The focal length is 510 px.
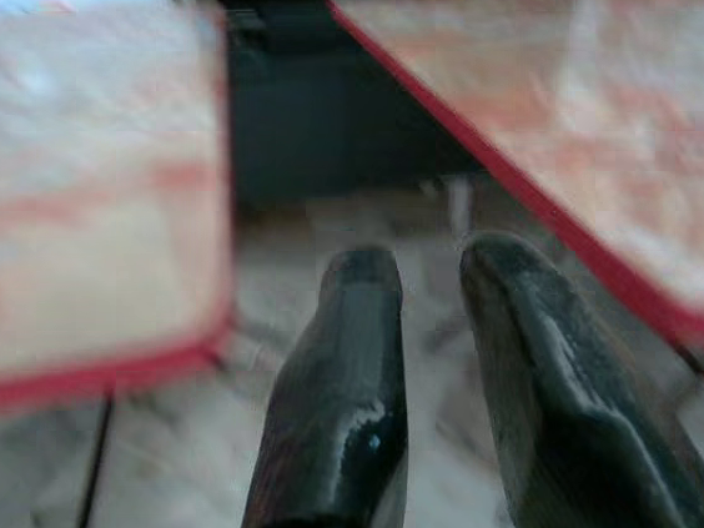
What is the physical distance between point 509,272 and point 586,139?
0.997 ft

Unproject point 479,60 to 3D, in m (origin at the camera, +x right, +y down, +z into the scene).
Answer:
(0.127, -0.201, 0.500)

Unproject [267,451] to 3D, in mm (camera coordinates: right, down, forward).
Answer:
(-11, 23, 63)

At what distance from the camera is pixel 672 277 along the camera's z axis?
0.726 feet

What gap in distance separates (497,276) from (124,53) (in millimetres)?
536

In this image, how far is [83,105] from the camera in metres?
0.381

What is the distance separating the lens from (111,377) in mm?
190

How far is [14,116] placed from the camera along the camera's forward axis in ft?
1.193

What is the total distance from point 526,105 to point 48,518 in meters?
0.965

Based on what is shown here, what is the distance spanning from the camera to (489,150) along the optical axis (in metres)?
0.337

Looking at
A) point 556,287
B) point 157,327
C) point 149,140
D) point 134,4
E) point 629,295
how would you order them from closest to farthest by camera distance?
point 556,287, point 157,327, point 629,295, point 149,140, point 134,4

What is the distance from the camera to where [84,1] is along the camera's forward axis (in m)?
0.800

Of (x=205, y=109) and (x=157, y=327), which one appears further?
(x=205, y=109)

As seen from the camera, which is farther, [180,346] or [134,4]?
[134,4]

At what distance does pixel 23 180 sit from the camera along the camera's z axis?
28.3 centimetres

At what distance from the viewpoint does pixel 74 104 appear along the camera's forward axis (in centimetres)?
38.1

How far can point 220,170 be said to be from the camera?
0.293 m

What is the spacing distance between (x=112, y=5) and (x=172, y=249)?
737 millimetres

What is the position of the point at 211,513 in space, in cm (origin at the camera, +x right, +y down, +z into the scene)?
(-24.0, 42.7, 86.4)

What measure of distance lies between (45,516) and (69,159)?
0.815 m

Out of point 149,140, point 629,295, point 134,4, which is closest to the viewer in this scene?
point 629,295

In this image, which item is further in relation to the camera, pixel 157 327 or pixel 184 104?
pixel 184 104

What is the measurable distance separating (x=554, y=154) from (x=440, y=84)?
158mm
